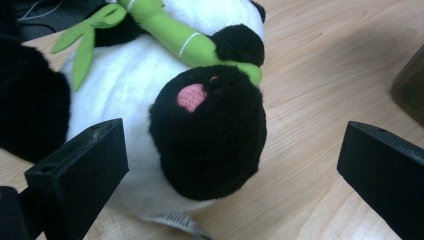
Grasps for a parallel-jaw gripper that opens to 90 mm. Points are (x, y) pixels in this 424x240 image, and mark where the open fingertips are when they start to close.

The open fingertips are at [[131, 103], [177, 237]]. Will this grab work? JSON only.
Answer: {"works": false, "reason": "slips"}

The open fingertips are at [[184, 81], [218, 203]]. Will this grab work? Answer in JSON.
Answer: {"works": true}

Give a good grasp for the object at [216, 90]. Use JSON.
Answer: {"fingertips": [[137, 150], [283, 112]]}

